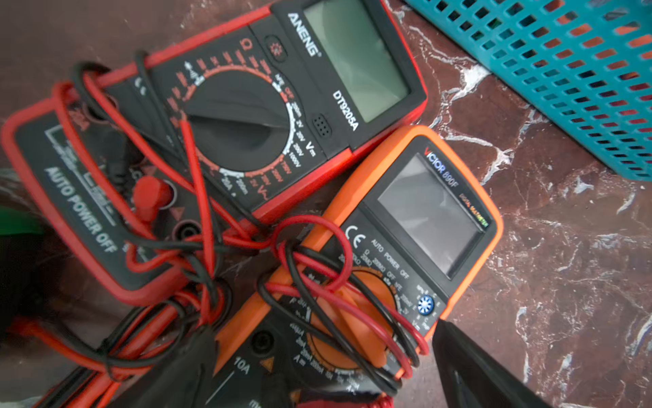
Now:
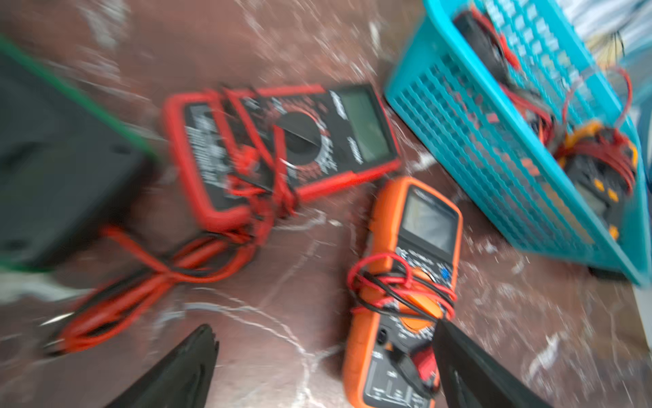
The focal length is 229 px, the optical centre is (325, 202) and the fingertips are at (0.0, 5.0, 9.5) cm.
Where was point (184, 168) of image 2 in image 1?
[64, 237]
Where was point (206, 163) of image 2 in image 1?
[90, 221]
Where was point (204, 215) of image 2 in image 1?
[117, 297]
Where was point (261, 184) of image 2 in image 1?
[176, 237]
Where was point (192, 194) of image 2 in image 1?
[90, 271]
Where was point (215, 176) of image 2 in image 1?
[108, 237]
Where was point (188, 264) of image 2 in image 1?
[133, 351]
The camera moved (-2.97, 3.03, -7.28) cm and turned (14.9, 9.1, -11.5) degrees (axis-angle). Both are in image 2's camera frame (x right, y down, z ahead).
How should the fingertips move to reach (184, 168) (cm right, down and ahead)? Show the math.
Same point in image 1: (64, 237)
Lens distortion: small
Without the rotation = (64, 237) rotated by (-14.9, -9.1, 11.5) degrees = (-67, 243)
Disparity in x = -67 - 184 = -251 px
Pixels from centre = -67 - 325 = -392 px
Depth = (focal length * move right - pixels from centre * move ahead) / disparity = (229 * (-2.97) - (-392) * (-7.28)) / (-251) = (-680.13 - 2853.76) / (-251) = -3533.89 / (-251) = 14.1 cm
Right of the camera = (x - centre x) * depth / focal length = (184 - 325) * 14.1 / 229 = -8.7 cm
Down from the camera = (y - centre y) * depth / focal length = (168 - 202) * 14.1 / 229 = -2.1 cm
Offset = (right, down, depth) - fingertips = (-8.7, -2.1, 14.1) - (0.0, 5.0, 9.5) = (-8.7, -7.1, 4.6) cm
Between the fingers? no
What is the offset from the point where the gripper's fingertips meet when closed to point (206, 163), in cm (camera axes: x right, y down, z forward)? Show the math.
Same point in image 1: (90, 221)
Lens distortion: small
Without the rotation = (90, 221) rotated by (-14.9, -9.1, 11.5) degrees = (-16, 229)
Disparity in x = -16 - 206 = -222 px
Pixels from centre = -16 - 325 = -341 px
Depth = (focal length * move right - pixels from centre * move ahead) / disparity = (229 * (-2.97) - (-341) * (-7.28)) / (-222) = (-680.13 - 2482.48) / (-222) = -3162.61 / (-222) = 14.2 cm
Right of the camera = (x - centre x) * depth / focal length = (206 - 325) * 14.2 / 229 = -7.4 cm
Down from the camera = (y - centre y) * depth / focal length = (163 - 202) * 14.2 / 229 = -2.4 cm
Offset = (right, down, depth) - fingertips = (-7.4, -2.4, 14.2) - (0.0, 5.0, 9.5) = (-7.4, -7.4, 4.7) cm
Between the fingers? no
